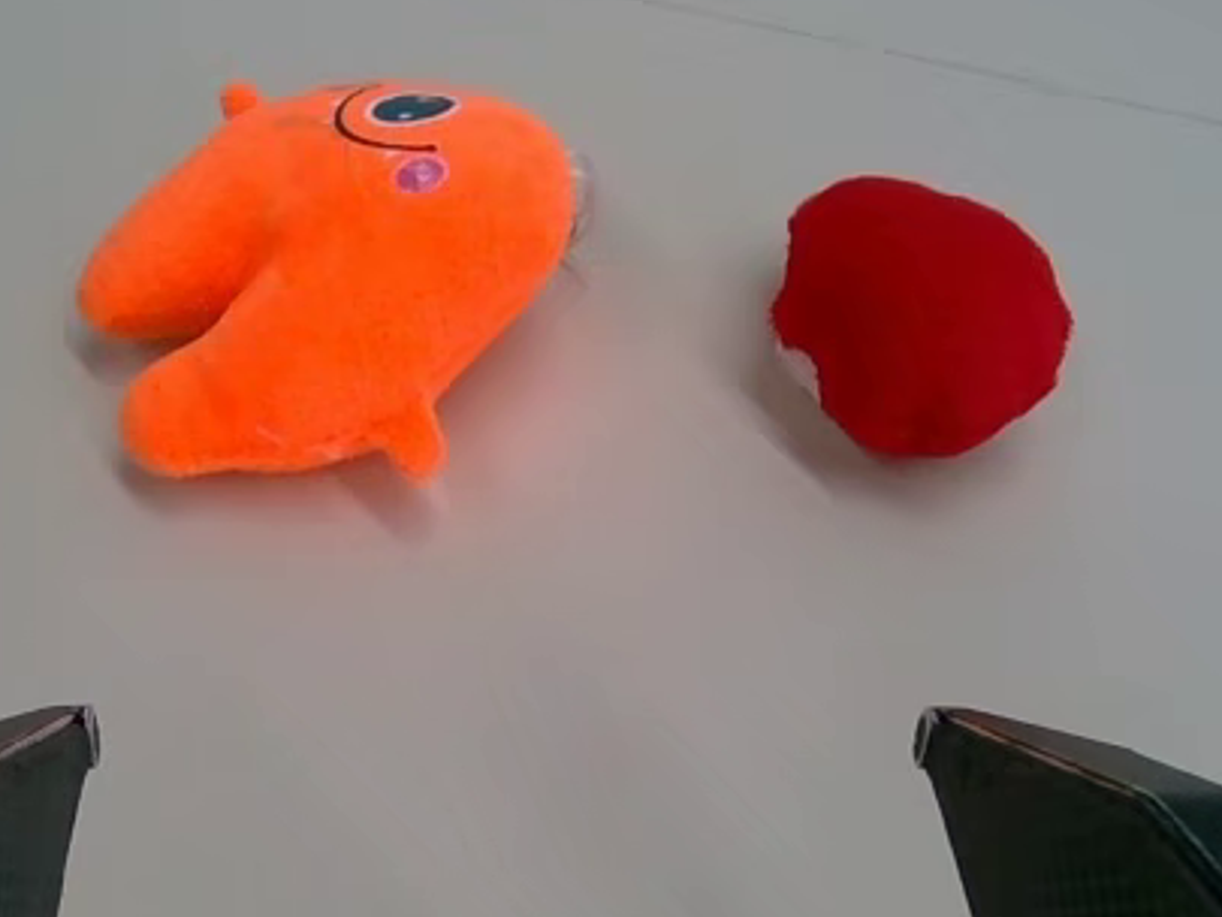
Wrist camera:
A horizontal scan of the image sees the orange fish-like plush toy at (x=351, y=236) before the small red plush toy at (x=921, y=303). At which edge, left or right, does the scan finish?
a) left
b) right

b)

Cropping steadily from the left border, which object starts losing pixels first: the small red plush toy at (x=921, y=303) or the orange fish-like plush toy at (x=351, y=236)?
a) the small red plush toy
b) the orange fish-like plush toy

b)

